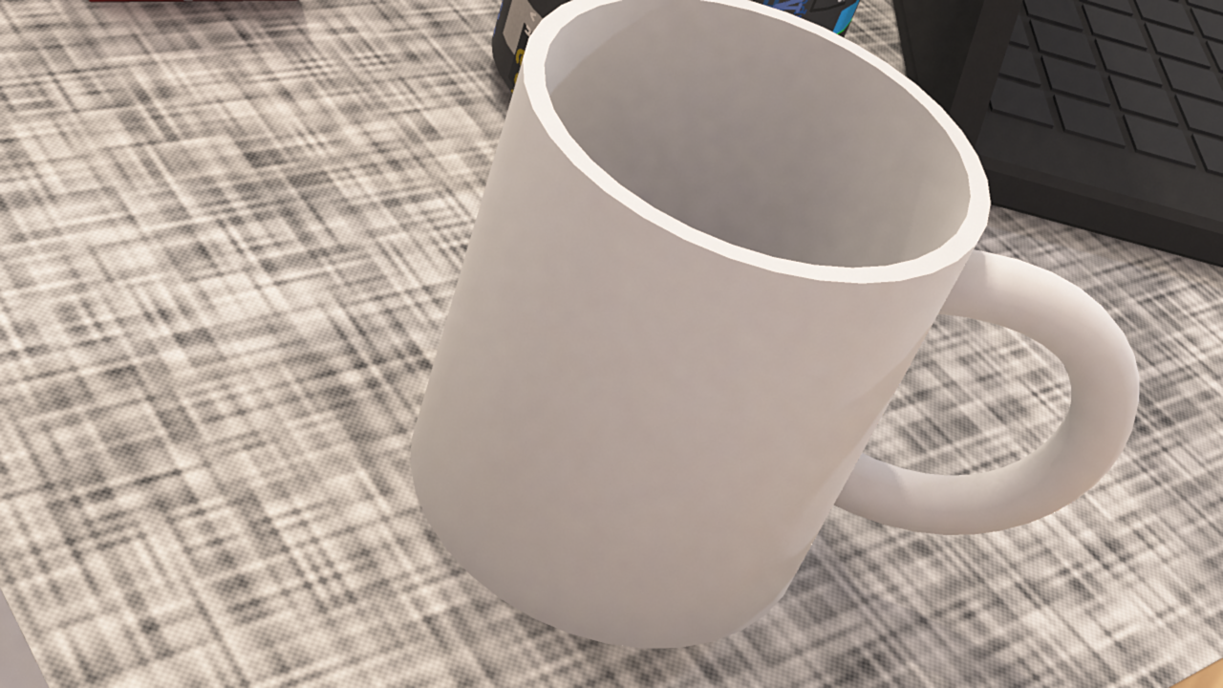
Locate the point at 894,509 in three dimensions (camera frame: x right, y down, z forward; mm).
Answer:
(46, 27, 264)

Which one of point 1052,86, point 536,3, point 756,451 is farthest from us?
point 1052,86

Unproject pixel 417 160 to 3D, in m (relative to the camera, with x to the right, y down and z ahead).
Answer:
(-0.039, -0.037, 0.332)

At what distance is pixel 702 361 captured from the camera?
8.45 inches

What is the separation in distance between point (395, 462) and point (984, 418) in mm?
122

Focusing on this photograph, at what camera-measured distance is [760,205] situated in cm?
27.5

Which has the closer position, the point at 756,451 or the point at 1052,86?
the point at 756,451

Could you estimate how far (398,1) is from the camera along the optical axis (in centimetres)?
37.6

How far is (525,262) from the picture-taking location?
0.22 m

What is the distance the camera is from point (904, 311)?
0.714ft

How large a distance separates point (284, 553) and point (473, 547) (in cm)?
2.9

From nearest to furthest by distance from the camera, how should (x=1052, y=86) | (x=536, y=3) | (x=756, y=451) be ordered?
1. (x=756, y=451)
2. (x=536, y=3)
3. (x=1052, y=86)

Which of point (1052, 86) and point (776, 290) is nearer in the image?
point (776, 290)

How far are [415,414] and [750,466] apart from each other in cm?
7.2

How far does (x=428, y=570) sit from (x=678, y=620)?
3.9 cm

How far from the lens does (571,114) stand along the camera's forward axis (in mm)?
256

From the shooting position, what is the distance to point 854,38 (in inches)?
16.81

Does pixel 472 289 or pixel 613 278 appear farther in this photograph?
pixel 472 289

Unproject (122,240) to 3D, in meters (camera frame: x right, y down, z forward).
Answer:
(-0.086, -0.018, 0.289)

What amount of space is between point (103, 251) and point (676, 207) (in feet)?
0.33

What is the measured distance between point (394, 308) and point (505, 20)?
0.277ft

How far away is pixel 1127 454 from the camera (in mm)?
326

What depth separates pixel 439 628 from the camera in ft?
0.80
